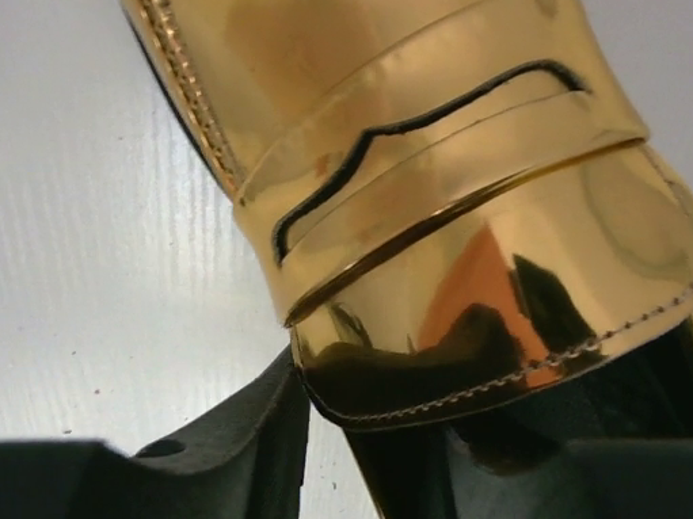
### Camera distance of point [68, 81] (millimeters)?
163 mm

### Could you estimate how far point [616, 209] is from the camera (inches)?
3.3 in

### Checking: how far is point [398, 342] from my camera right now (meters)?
0.090 m

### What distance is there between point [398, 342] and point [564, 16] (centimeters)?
6.6 cm

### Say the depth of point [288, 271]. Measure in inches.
4.0 in

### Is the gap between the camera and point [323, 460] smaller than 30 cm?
Yes

